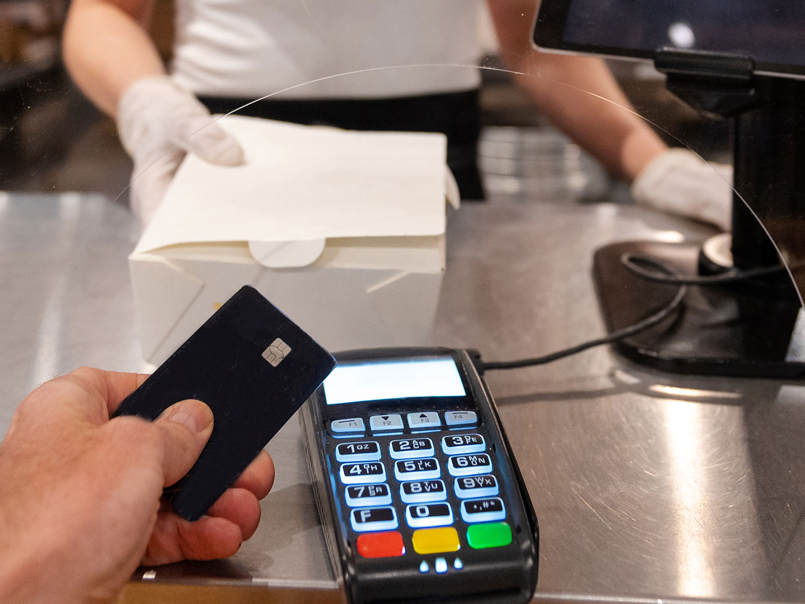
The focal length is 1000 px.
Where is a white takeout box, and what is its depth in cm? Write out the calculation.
Pixel: (301, 237)
Endpoints: (130, 264), (457, 204)
Span in the image = √((457 − 130)² + (264 − 204)²) = 332 px
True span ≈ 17.0 cm
Distance from the camera = focal length × true span ÷ span in the image = 1000 × 17.0 ÷ 332 = 51.2 cm
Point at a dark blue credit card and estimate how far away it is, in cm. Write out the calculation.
Pixel: (234, 389)
Endpoints: (171, 502), (281, 313)
Span in the image = √((281 − 171)² + (502 − 313)²) = 219 px
True span ≈ 8.9 cm
Distance from the camera = focal length × true span ÷ span in the image = 1000 × 8.9 ÷ 219 = 40.6 cm
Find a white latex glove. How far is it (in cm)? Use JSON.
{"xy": [715, 193], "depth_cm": 67.6}
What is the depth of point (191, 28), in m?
0.44
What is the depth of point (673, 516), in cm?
41.6
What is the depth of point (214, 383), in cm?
40.6
